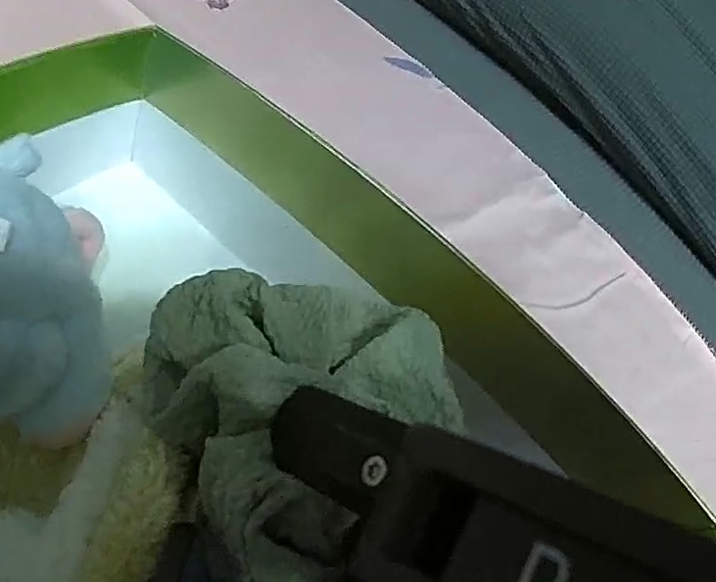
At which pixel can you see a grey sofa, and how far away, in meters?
(672, 27), 0.492 meters

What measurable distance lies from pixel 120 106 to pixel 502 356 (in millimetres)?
174

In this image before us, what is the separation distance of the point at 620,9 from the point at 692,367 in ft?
1.172

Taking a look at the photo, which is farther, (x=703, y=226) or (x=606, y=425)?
(x=703, y=226)

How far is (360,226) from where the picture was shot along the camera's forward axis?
0.652 feet

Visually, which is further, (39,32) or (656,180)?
(656,180)

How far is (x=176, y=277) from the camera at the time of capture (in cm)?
22.6

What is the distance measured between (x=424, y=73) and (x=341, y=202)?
0.323 m

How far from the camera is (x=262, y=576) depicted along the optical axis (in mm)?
99

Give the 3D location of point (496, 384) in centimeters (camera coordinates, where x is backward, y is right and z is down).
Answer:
(-19.4, 4.6, 3.0)

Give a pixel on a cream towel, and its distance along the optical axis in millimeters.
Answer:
[83,527], 111 millimeters

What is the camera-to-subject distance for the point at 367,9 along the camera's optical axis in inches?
21.48

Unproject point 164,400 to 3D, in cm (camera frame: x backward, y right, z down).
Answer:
(-13.5, -4.6, 2.5)

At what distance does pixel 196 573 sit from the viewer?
0.092 m

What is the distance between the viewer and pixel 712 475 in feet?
1.023

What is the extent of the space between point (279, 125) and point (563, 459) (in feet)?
0.481

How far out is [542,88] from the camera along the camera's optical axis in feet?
1.865

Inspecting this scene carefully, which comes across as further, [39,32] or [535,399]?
[39,32]

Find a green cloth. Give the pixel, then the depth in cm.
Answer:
(280, 380), 12.4 cm

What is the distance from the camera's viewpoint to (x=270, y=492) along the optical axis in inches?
4.30
